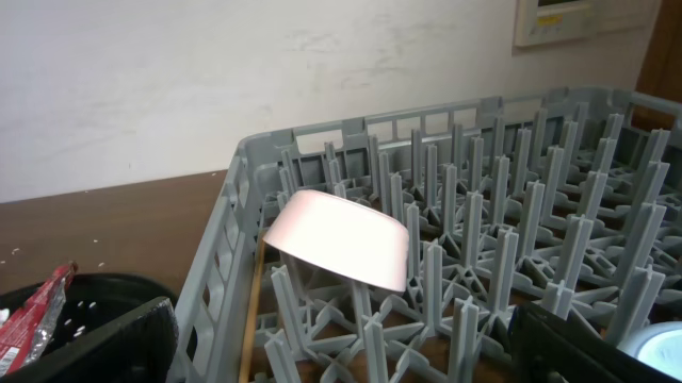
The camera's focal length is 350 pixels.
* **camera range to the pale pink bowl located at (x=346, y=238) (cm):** 23.4
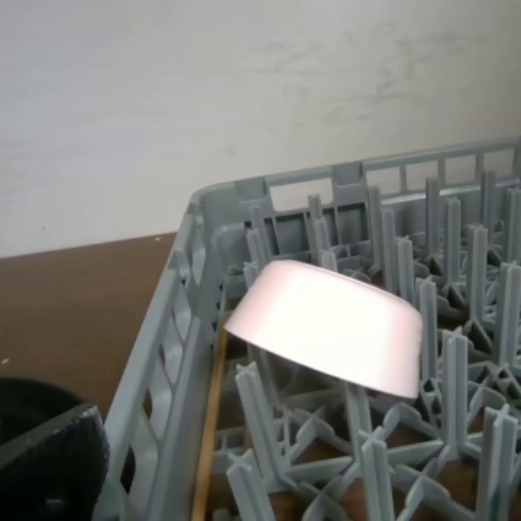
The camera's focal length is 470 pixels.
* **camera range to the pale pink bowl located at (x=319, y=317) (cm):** 23.6
